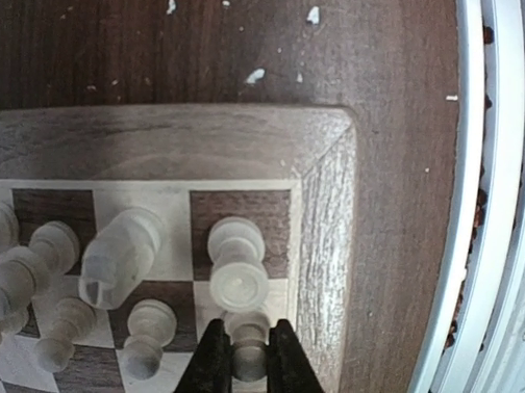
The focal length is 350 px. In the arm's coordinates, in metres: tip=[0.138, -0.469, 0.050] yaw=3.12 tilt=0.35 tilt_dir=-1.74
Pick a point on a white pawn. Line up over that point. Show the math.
White pawn: pixel (240, 279)
Going straight down, the gripper lands at: (249, 335)
Offset right in the picture: about -0.003 m
Offset up in the picture: about 0.026 m
Picture right, in the arm's axes = (cos(yaw), sin(yaw)) = (cos(3.12), sin(3.12)) = (-1.000, 0.022)
Picture up, in the arm's axes = (-sin(yaw), cos(yaw)) = (-0.022, -1.000)
Move = offset right * picture right + offset up * picture up = -0.003 * (-1.000, 0.022) + 0.026 * (-0.022, -1.000) = (0.002, -0.026) m
Target = tip + move = (0.138, -0.469) + (0.002, -0.026) = (0.140, -0.495) m
Length of the move = sqrt(0.002^2 + (-0.026)^2) = 0.026 m
Lined up to begin with (within 0.02 m)? 0.026 >= 0.02, so no
